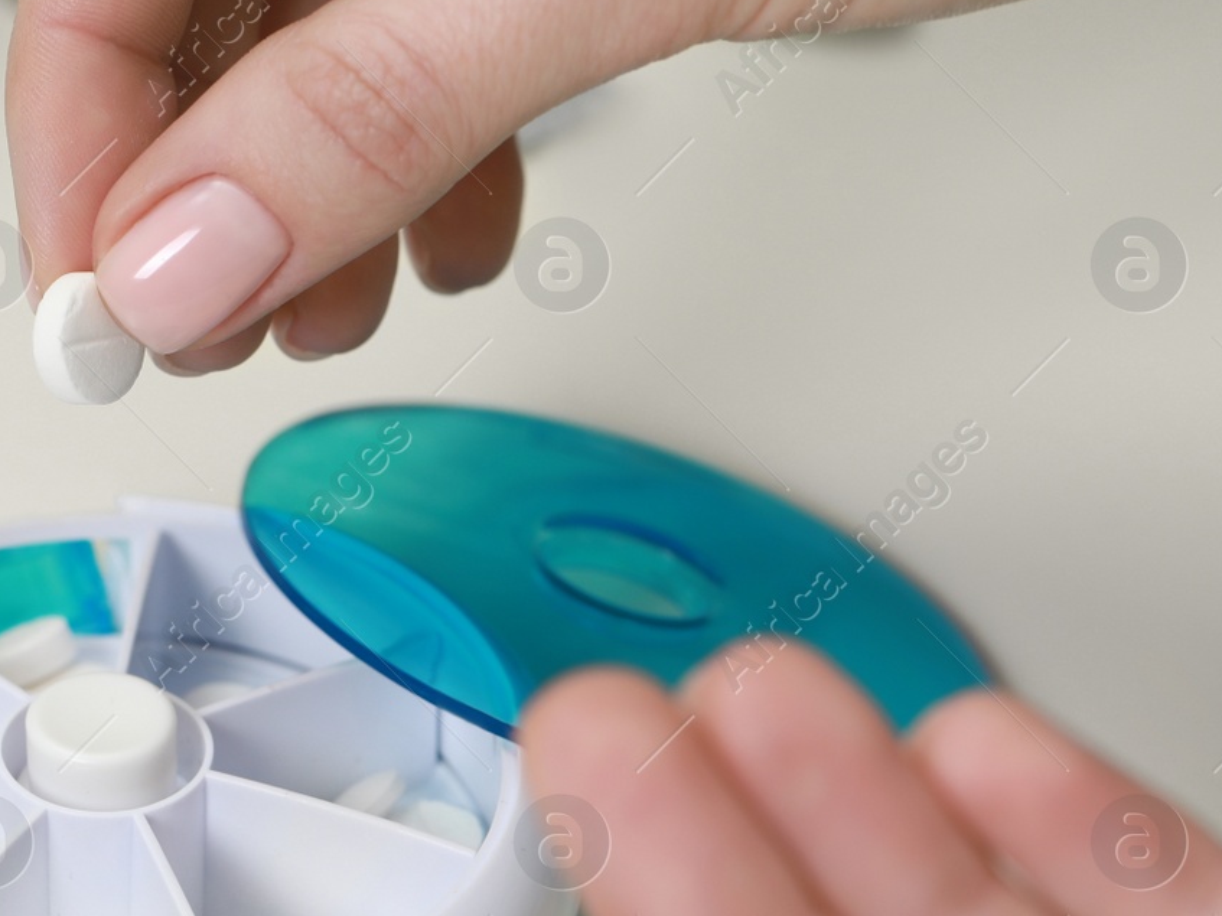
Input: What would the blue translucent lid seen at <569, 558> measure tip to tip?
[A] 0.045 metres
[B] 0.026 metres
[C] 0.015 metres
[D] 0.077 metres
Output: D
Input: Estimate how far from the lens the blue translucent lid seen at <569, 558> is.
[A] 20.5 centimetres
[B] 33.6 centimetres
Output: B
